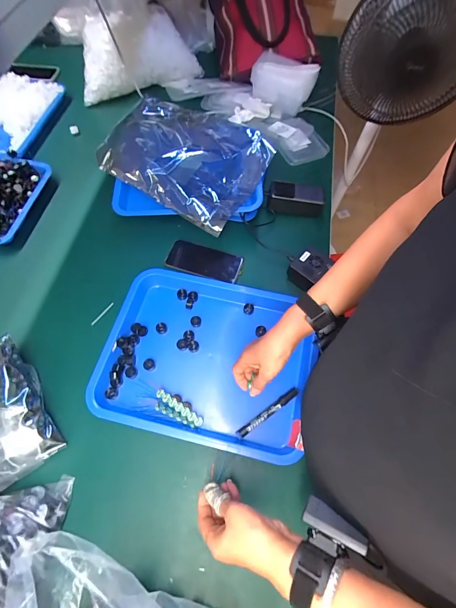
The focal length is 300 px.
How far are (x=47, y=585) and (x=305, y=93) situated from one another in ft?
3.535

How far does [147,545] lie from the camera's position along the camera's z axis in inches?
17.84

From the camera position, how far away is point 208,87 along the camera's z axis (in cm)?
81.3

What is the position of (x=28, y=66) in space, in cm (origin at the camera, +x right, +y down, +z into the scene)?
(-54.6, -64.9, 82.5)

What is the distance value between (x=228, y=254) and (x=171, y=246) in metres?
0.145

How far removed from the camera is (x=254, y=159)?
664 mm

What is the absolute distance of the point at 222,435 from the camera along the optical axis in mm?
509

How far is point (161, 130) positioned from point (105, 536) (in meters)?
0.781

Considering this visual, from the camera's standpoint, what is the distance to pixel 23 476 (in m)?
0.465

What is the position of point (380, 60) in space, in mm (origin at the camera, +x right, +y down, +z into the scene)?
(336, -537, 666)

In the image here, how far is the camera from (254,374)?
517 mm

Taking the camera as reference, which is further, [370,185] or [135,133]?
[370,185]

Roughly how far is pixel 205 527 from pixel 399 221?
0.440m

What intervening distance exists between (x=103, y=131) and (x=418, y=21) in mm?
770

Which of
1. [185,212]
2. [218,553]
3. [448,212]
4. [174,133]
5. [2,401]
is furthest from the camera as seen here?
[174,133]

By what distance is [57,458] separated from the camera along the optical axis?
0.494 m

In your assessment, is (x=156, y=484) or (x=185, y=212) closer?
(x=156, y=484)

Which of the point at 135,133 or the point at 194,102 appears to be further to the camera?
the point at 194,102

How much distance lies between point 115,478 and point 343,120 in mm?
1041

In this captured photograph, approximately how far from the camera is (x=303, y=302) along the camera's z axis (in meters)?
0.448

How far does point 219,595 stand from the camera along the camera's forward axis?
0.431 meters

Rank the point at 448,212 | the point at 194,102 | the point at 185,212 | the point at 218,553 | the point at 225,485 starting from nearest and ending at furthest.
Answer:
the point at 448,212
the point at 218,553
the point at 225,485
the point at 185,212
the point at 194,102

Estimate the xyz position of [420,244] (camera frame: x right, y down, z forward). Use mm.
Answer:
(168, -52, 263)
